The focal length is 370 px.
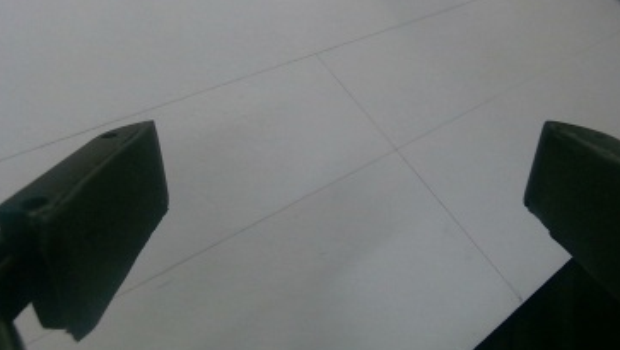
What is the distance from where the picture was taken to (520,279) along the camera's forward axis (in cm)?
19.6

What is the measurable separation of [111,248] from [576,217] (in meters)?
0.091

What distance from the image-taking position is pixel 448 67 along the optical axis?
275 mm

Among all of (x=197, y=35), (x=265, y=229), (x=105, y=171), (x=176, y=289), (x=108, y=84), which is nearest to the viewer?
(x=105, y=171)

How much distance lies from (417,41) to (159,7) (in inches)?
7.60

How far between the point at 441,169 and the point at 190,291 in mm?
157

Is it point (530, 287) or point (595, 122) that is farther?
point (595, 122)

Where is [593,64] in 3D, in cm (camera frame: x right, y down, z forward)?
(24.3, -9.5, 30.5)

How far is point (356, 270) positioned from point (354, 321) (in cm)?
2.4

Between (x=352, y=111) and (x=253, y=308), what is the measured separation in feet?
0.441

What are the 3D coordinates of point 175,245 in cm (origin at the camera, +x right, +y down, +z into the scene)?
(-6.4, 3.4, 18.0)

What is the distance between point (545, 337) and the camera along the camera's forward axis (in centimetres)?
18.1

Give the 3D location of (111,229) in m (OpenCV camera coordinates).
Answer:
(-0.037, 0.010, 0.070)

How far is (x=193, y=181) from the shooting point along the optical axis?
199mm

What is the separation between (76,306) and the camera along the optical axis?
62 millimetres

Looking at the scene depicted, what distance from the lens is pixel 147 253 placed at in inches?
6.94

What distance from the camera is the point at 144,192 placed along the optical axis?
0.080 metres

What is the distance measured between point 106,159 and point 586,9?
1.460 ft

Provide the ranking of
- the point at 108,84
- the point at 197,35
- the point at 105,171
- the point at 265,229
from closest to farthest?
the point at 105,171
the point at 265,229
the point at 108,84
the point at 197,35

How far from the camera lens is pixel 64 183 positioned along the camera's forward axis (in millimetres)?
62

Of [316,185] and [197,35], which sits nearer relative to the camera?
[316,185]

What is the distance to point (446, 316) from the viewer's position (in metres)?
0.181

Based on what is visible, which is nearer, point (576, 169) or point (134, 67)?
point (576, 169)
